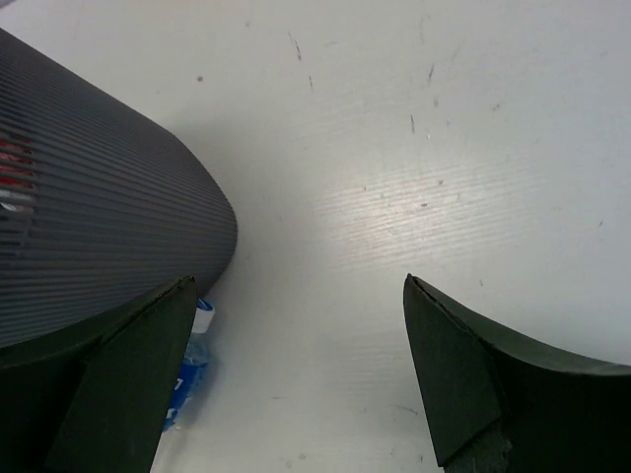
<question>Measure how far the surface at (401, 375) and the surface at (218, 452) are from each other. A rough figure will do. Tell me briefly.</question>
<answer>approx 19 centimetres</answer>
<question>Who's farther from the camera here, the surface at (38, 157) or the surface at (114, 285)? Tell me briefly.</question>
<answer>Farther: the surface at (114, 285)</answer>
<question>Tell me how far into the scene the surface at (15, 162) sits, measured from the camera. A rough figure will do. Tell me briefly.</question>
<answer>I'd estimate 17 centimetres.</answer>
<question>What is the Euclidean distance between the surface at (203, 311) and the surface at (235, 83)? A rough figure will do. Tell me briefly.</question>
<answer>Straight line: 22 centimetres.</answer>
<question>please estimate depth for the surface at (218, 452)
A rough figure will do. Tell me briefly.</question>
<answer>Estimated at 36 centimetres.</answer>
<question>between the surface at (235, 83) and the surface at (401, 375) which is further from camera
Tell me briefly.</question>
<answer>I think the surface at (235, 83).</answer>
<question>How far from the camera would you say the surface at (203, 311) is? A rough figure will do. Tell me briefly.</question>
<answer>The surface at (203, 311) sits about 33 centimetres away.</answer>
<question>From the surface at (15, 162), how far is the surface at (114, 285)? A rough figure will do. Tell me briefly.</question>
<answer>Roughly 10 centimetres in a straight line.</answer>
